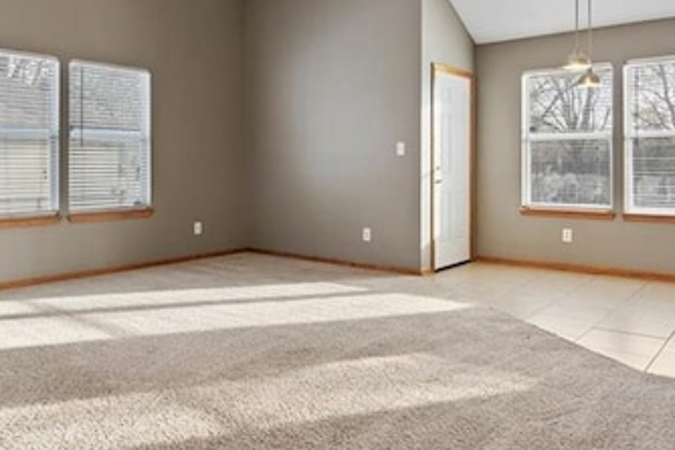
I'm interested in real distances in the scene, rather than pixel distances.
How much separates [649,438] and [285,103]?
5.55 meters

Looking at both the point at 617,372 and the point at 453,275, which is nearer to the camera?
the point at 617,372

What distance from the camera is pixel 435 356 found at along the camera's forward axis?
3.82 meters

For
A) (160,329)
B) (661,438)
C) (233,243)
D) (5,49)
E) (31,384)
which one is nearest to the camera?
(661,438)

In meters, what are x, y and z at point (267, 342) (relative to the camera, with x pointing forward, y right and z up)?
(4.07, -0.44, -0.72)

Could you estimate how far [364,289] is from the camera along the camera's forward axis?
18.7 feet

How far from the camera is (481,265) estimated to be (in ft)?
23.2

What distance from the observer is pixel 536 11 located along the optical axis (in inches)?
250

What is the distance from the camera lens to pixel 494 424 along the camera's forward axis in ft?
9.37

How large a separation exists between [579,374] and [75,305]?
3629mm

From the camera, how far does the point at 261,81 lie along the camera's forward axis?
25.0ft

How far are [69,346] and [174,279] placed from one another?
2.14 m

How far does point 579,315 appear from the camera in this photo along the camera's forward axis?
491 cm

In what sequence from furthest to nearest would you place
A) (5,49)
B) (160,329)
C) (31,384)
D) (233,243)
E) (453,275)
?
(233,243), (453,275), (5,49), (160,329), (31,384)

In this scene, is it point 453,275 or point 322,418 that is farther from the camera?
point 453,275

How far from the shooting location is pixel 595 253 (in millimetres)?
6651

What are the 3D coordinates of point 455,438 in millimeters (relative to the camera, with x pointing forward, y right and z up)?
(2716, 481, -865)

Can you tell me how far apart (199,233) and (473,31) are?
3856mm

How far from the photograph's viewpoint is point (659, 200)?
635cm

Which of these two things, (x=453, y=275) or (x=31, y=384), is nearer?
(x=31, y=384)

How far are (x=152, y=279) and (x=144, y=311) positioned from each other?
130 cm

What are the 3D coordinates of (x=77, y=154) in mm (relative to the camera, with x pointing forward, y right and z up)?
(6079, -2518, 696)

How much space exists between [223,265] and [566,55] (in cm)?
426
